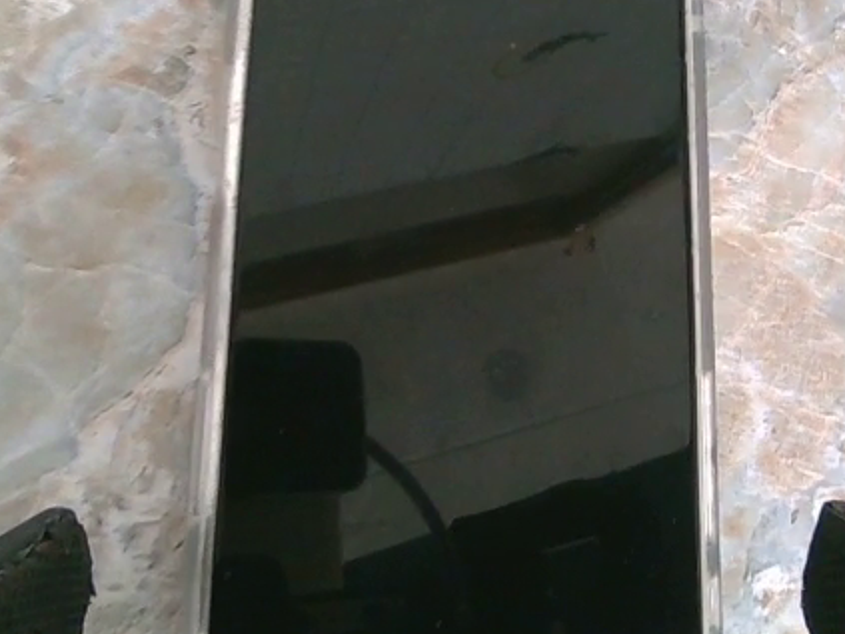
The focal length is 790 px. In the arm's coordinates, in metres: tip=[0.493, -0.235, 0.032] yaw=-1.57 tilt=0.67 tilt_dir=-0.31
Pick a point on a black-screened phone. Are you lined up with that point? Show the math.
Black-screened phone: pixel (460, 257)
Going straight down, the gripper lands at: (429, 535)
Offset right in the image ≈ 0.005 m
Offset up in the image ≈ 0.039 m
Image right, in the arm's axes = (cos(yaw), sin(yaw)) = (cos(-1.57), sin(-1.57)) = (0.001, -1.000)
Image up, in the arm's axes = (-sin(yaw), cos(yaw)) = (1.000, 0.001)
Move = offset right × image right + offset up × image up = 0.005 × (0.001, -1.000) + 0.039 × (1.000, 0.001) = (0.039, -0.005) m
Goal = tip + move = (0.493, -0.235) + (0.039, -0.005) = (0.532, -0.240) m
Length of the move = √(0.039² + (-0.005)²) = 0.039 m
Lined up (within 0.02 m)? 0.039 ≥ 0.02, so no
